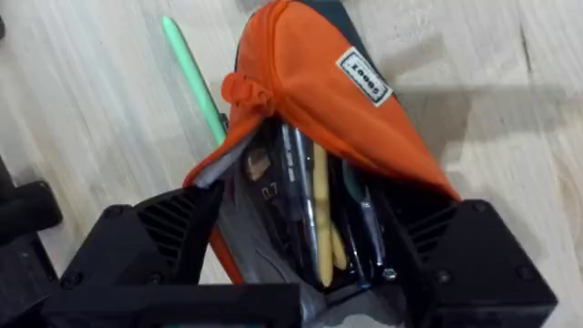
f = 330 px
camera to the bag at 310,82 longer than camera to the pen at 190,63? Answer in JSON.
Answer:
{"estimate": false}
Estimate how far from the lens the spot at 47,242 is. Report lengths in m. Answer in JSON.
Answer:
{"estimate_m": 0.338}
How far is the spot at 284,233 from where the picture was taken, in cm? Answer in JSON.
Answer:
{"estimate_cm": 23.9}
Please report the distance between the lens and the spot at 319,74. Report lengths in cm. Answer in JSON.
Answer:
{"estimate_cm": 18.6}
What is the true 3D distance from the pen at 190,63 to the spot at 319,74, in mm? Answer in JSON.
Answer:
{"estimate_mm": 122}
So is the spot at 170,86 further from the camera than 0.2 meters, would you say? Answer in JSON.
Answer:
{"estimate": true}
